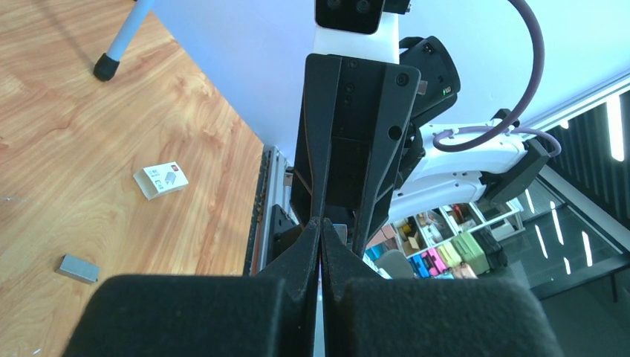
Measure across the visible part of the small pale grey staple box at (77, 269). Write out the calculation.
Real size ≈ 2.6 cm
Opposite edges: (62, 263), (97, 277)
Apparent size = sqrt((97 - 62)^2 + (277 - 263)^2) = 38 px
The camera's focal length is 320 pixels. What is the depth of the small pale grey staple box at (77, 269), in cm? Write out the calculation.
Depth = focal length * real size / apparent size = 320 * 2.6 / 38 = 21.9 cm
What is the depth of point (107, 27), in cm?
41.5
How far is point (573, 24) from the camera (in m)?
0.64
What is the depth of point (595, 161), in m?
3.40
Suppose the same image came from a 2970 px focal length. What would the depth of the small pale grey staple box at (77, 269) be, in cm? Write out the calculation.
Depth = focal length * real size / apparent size = 2970 * 2.6 / 38 = 203.2 cm
